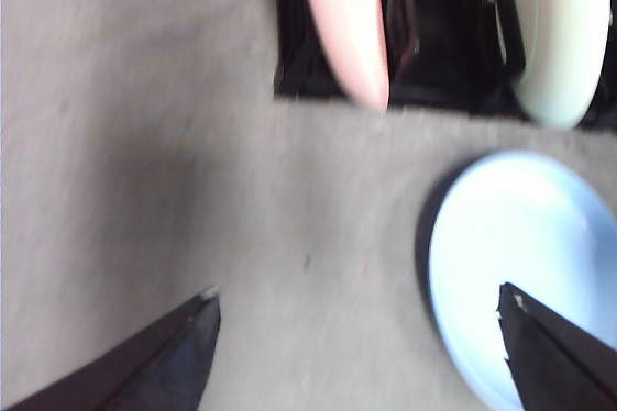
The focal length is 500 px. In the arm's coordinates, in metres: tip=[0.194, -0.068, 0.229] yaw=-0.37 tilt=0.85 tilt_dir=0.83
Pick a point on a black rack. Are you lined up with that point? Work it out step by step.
Black rack: at (455, 53)
Spot straight below the gripper: (230, 360)
Error right in the picture ≈ 0.164 m
Error up in the picture ≈ 0.254 m
Picture right, in the arm's axes = (cos(yaw), sin(yaw)) = (cos(-0.37), sin(-0.37)) = (0.932, -0.362)
Picture up, in the arm's axes = (-sin(yaw), cos(yaw)) = (0.362, 0.932)
Move = error right × picture right + error up × picture up = 0.164 × (0.932, -0.362) + 0.254 × (0.362, 0.932) = (0.245, 0.177) m
Target = tip + move = (0.194, -0.068) + (0.245, 0.177) = (0.439, 0.109) m
Length of the move = √(0.245² + 0.177²) = 0.302 m
Lined up (within 0.02 m)? 0.302 ≥ 0.02, so no
